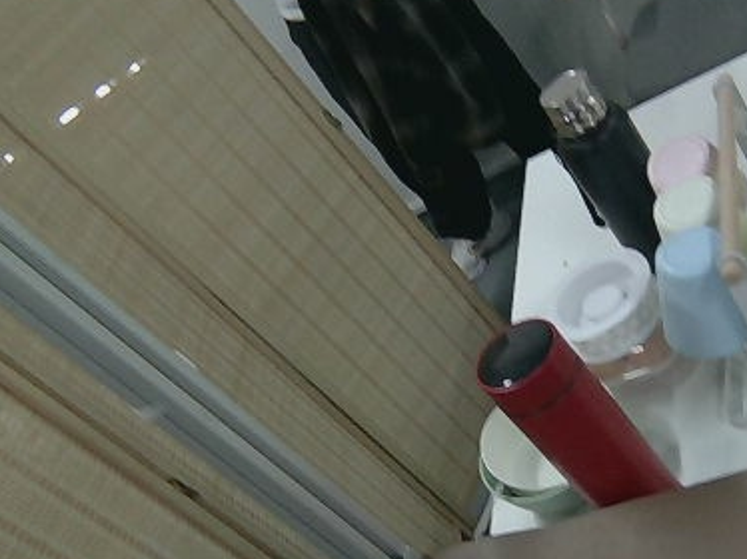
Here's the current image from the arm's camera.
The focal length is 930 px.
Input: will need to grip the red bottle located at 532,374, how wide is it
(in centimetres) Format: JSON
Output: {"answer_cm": 6.6}
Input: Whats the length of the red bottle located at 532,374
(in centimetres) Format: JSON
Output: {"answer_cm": 16.3}
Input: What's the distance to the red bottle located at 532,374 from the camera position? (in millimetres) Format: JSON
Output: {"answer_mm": 647}
